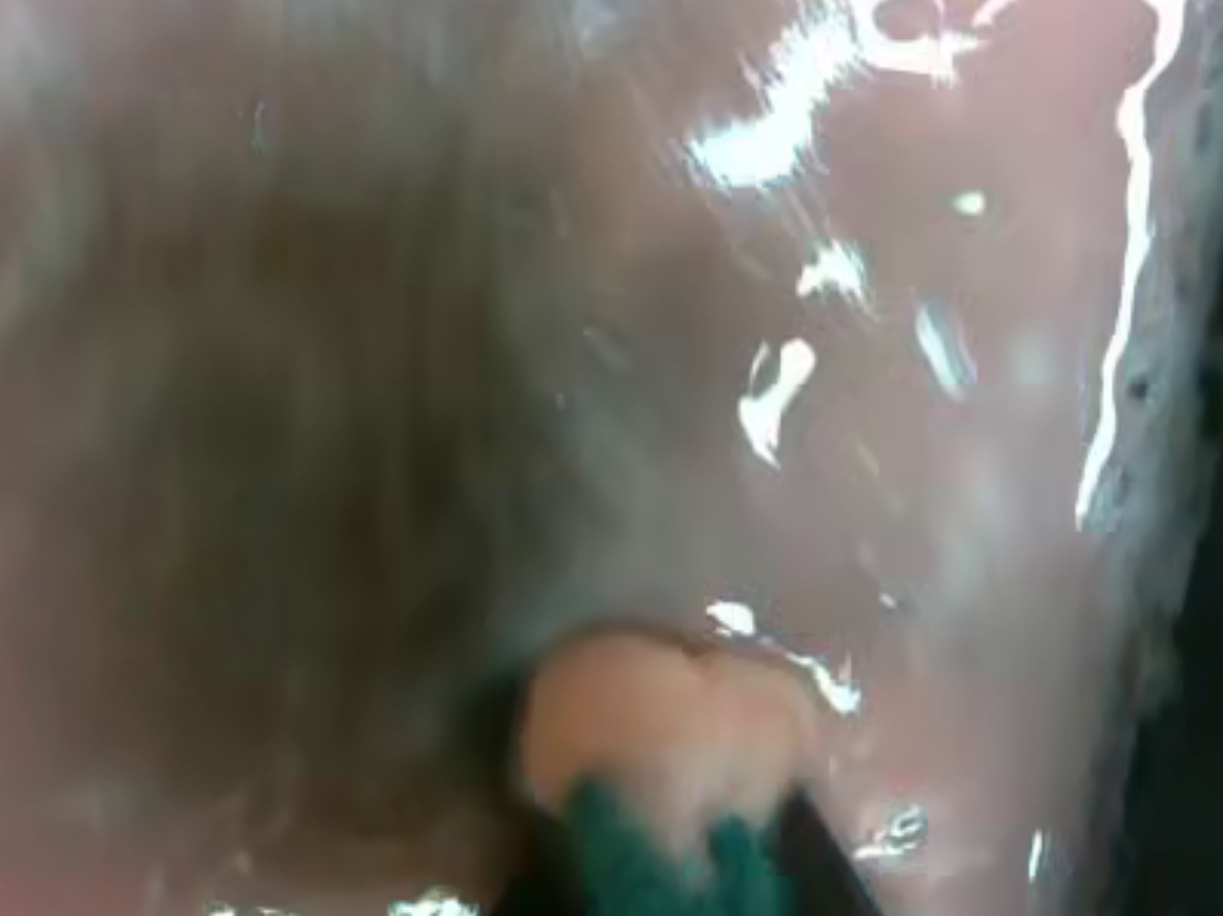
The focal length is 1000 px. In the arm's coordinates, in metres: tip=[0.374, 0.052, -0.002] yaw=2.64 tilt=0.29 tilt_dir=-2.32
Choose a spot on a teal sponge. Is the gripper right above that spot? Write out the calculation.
Teal sponge: at (659, 874)
Spot straight below the gripper: (675, 802)
Gap right in the image: about -0.002 m
Gap up in the image: about 0.008 m (as if seen from straight overhead; perspective puts the point's pixel below the landing spot)
Image right, in the arm's axes = (cos(yaw), sin(yaw)) = (cos(2.64), sin(2.64)) = (-0.877, 0.481)
Image up, in the arm's axes = (-sin(yaw), cos(yaw)) = (-0.481, -0.877)
Move = gap right * image right + gap up * image up = -0.002 * (-0.877, 0.481) + 0.008 * (-0.481, -0.877) = (-0.002, -0.008) m
Goal = tip + move = (0.374, 0.052) + (-0.002, -0.008) = (0.372, 0.044) m
Distance to move = sqrt((-0.002)^2 + (-0.008)^2) = 0.008 m
Lined up (within 0.02 m)? 0.008 < 0.02, so yes
